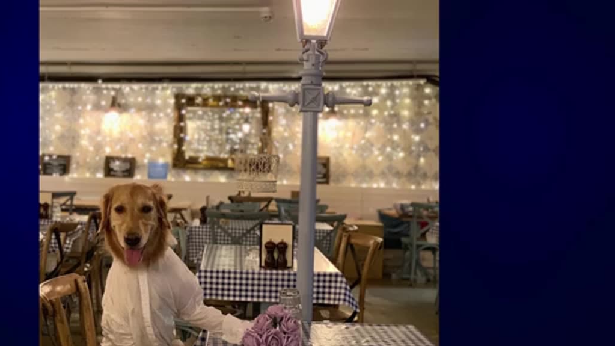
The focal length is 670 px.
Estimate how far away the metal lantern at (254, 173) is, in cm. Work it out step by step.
Edges: (234, 173), (277, 173)
Real size ≈ 19.7 cm
Apparent size = 277 - 234 = 43 px
Depth = focal length × real size / apparent size = 670 × 19.7 / 43 = 307.0 cm
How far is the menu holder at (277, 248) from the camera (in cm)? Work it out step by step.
Edges: (277, 221), (277, 269)
Real size ≈ 24.3 cm
Apparent size = 269 - 221 = 48 px
Depth = focal length × real size / apparent size = 670 × 24.3 / 48 = 339.2 cm
